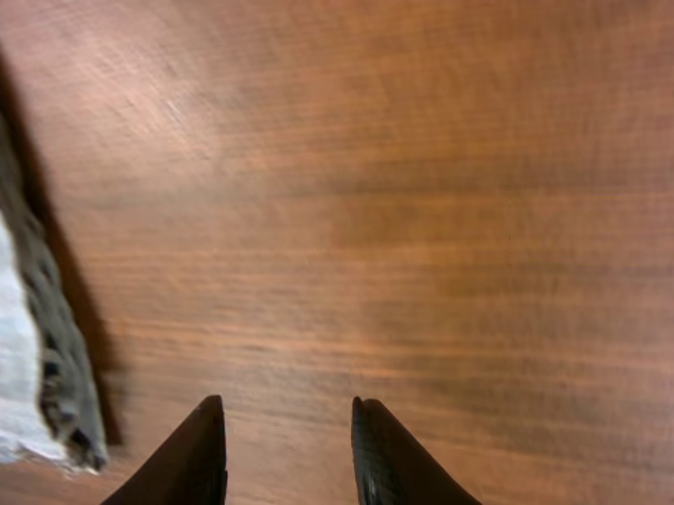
**Tell me if point (134,195) is farther away than point (615,110).**
Yes

**Estimate how far from the lens point (615,218) is. Use centimeters. Digits only.**
10.1

**Quick one: depth of point (365,278), in centimeters? Digits only.**
11.9

**Please report how much more distance separates the camera from point (62,320) than from point (567,48). Use centimeters. Digits only.**
5.4

**Roughly how far is point (62,320) from point (615,110) in the actual scene, in centimeters? Digits only.**
16.5

**Let me know whether point (6,105) is farther from the camera than 9.3 centimeters.**
Yes

**Work out how far point (134,195) is from point (615,218). Use centimeters. Digits only.**
12.1

